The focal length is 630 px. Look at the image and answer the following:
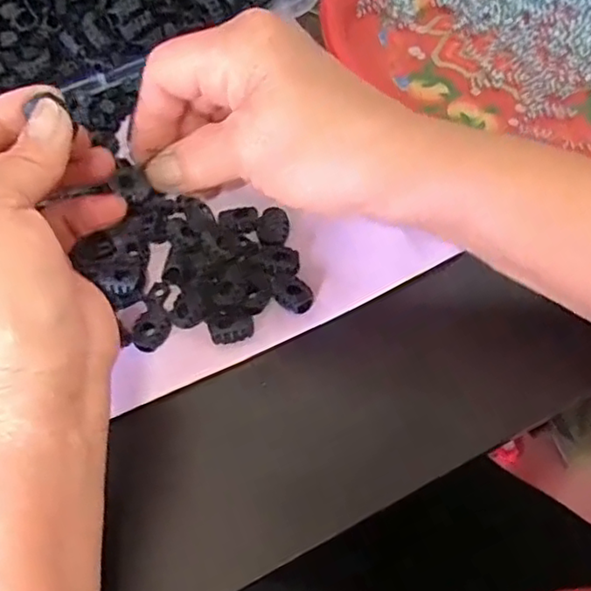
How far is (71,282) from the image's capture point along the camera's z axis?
0.228 metres

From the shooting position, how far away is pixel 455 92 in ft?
1.248

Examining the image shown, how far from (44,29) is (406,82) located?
0.699ft

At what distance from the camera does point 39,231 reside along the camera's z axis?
222 millimetres

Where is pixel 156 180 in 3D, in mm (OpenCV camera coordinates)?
(-60, -50, 275)

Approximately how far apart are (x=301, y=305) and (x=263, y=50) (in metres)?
0.131

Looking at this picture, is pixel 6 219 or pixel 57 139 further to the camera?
pixel 57 139

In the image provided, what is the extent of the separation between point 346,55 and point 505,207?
186 millimetres

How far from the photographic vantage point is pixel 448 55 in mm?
394

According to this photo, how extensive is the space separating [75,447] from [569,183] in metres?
0.203

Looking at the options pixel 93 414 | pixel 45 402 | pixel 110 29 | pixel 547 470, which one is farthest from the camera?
pixel 547 470

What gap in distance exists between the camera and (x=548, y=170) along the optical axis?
0.783 feet

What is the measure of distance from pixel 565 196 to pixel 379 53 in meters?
0.209

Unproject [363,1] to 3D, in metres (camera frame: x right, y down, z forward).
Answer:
(0.045, -0.194, 0.418)

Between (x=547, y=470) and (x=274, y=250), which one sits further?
(x=547, y=470)

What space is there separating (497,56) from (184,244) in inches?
8.92

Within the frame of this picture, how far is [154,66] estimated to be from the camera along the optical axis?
9.85 inches

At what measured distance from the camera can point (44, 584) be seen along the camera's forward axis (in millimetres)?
210

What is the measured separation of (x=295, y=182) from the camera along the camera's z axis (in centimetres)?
23.8

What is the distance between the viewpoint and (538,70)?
381 mm

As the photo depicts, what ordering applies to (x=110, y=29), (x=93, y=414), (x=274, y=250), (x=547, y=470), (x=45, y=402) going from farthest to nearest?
(x=547, y=470)
(x=110, y=29)
(x=274, y=250)
(x=93, y=414)
(x=45, y=402)

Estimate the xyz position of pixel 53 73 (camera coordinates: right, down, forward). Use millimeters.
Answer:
(-139, -127, 364)

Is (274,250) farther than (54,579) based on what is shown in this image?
Yes
